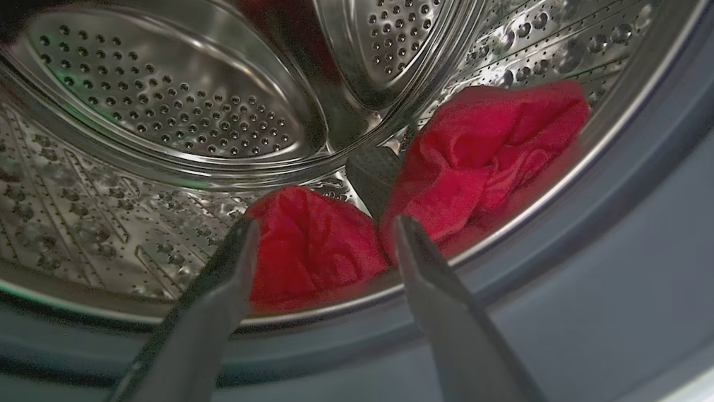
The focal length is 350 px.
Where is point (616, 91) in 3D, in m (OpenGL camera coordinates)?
(0.136, 0.058, -0.190)

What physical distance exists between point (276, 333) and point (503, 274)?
12.0 cm

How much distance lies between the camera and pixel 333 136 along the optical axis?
0.472 metres

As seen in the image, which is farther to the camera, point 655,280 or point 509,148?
point 509,148

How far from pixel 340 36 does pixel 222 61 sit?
0.453ft

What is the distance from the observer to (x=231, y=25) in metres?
0.367

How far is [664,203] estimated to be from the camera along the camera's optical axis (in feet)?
0.489

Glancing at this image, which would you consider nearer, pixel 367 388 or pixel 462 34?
pixel 367 388

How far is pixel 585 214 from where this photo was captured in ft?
0.574

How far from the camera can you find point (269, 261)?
0.779 ft

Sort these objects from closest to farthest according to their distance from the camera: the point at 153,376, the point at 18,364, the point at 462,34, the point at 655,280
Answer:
the point at 153,376 → the point at 18,364 → the point at 655,280 → the point at 462,34

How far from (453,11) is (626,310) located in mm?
383

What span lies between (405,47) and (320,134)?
151 millimetres

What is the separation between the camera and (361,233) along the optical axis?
0.245 metres

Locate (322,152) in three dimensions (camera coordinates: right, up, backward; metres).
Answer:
(-0.048, 0.065, -0.475)

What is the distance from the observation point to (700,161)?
0.466 feet

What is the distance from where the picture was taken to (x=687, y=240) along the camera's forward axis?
13.8cm

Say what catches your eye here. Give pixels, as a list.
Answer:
- dark drum paddle (373, 174)
- grey rubber ring (659, 245)
